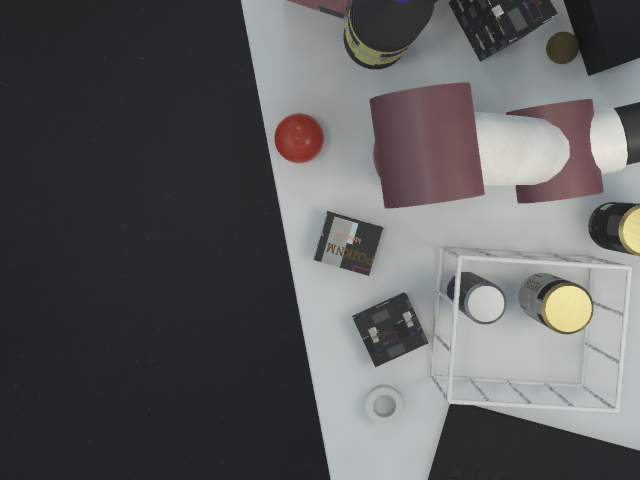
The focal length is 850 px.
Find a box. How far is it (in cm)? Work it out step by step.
Pixel: (390, 329)
Edge pixels: (363, 341), (416, 317)
Span in pixels = √((416 − 363)² + (341 − 317)²) = 58 px
Physical span ≈ 7.9 cm
Distance = focal length × physical span / span in pixels = 850 × 7.9 / 58 = 115.8 cm
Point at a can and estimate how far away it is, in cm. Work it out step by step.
Pixel: (556, 303)
Edge pixels: (545, 324), (567, 280)
Span in pixels = √((567 − 545)² + (324 − 280)²) = 49 px
Physical span ≈ 6.1 cm
Distance = focal length × physical span / span in pixels = 850 × 6.1 / 49 = 105.8 cm
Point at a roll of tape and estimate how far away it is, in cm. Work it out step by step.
Pixel: (389, 415)
Edge pixels: (375, 387), (392, 422)
Span in pixels = √((392 − 375)² + (422 − 387)²) = 39 px
Physical span ≈ 5.4 cm
Distance = focal length × physical span / span in pixels = 850 × 5.4 / 39 = 117.7 cm
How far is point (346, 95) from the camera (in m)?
1.168
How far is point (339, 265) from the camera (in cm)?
115.5
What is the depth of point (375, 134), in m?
0.806
